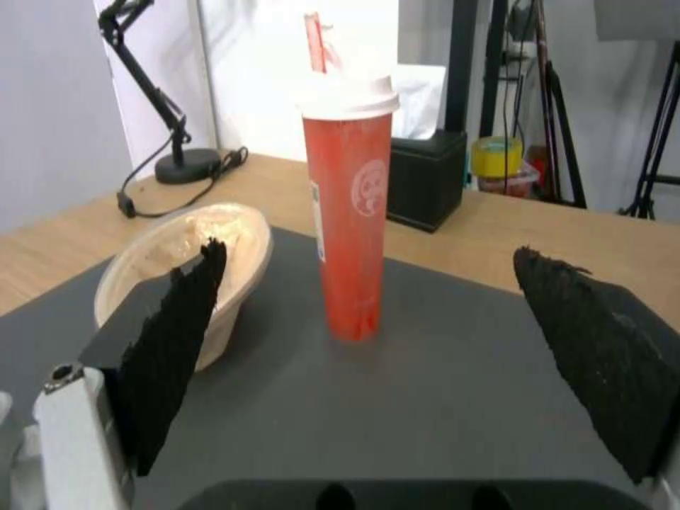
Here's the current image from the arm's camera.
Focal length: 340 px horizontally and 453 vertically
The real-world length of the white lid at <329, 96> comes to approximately 0.08 m.
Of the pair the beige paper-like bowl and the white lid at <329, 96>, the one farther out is the beige paper-like bowl.
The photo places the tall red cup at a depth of 0.26 m.
